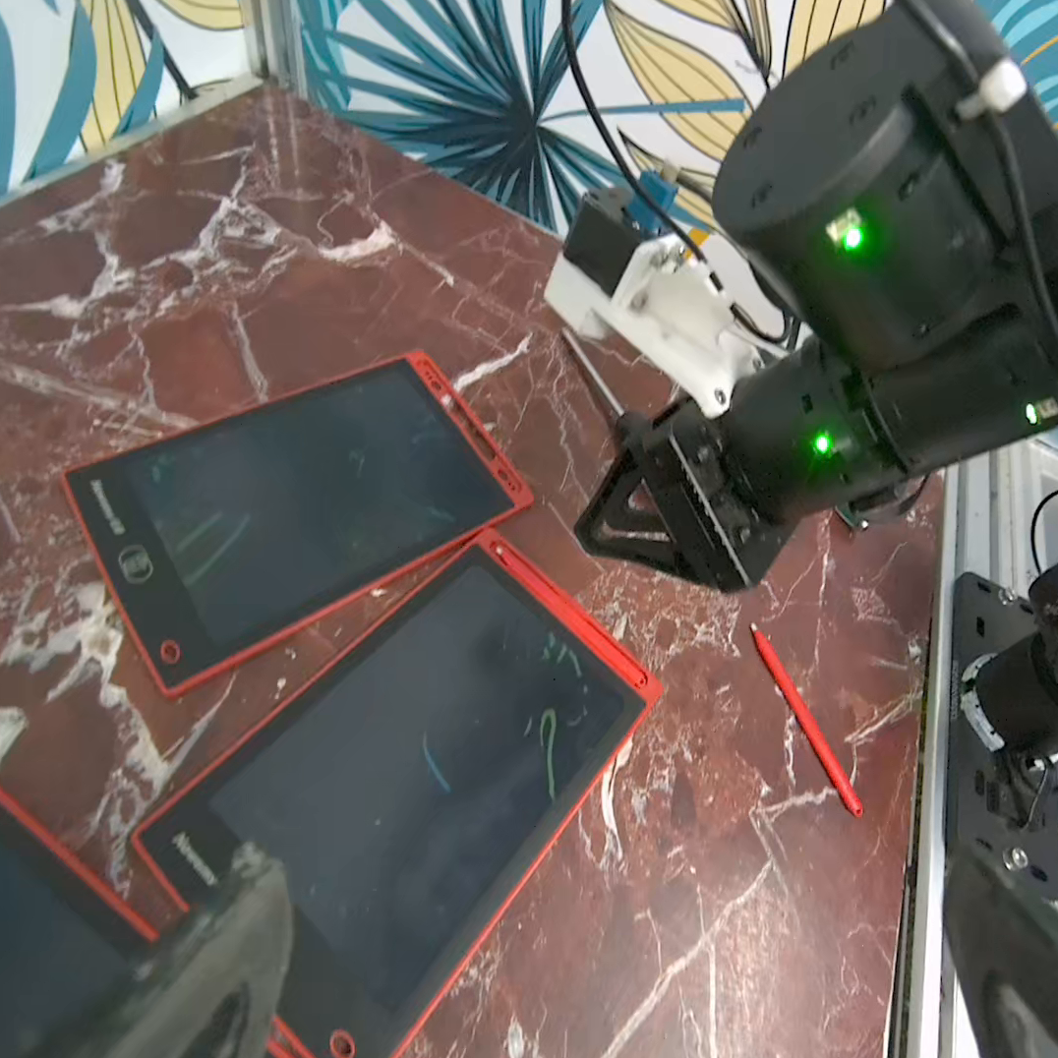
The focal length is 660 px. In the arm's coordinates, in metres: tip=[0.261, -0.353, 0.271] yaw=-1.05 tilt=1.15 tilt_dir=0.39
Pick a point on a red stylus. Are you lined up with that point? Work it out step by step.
Red stylus: at (784, 680)
Where the gripper would land if lowered vertically: (457, 989)
Gap right in the picture: about 0.182 m
Gap up in the picture: about 0.150 m
Picture right, in the arm's axes = (cos(yaw), sin(yaw)) = (cos(-1.05), sin(-1.05)) = (0.498, -0.867)
Picture up, in the arm's axes = (-sin(yaw), cos(yaw)) = (0.867, 0.498)
Move = gap right * picture right + gap up * picture up = 0.182 * (0.498, -0.867) + 0.150 * (0.867, 0.498) = (0.221, -0.083) m
New position = tip + move = (0.261, -0.353) + (0.221, -0.083) = (0.482, -0.436) m
Distance to move = sqrt(0.221^2 + (-0.083)^2) = 0.236 m
Lined up (within 0.02 m)? 0.236 >= 0.02, so no
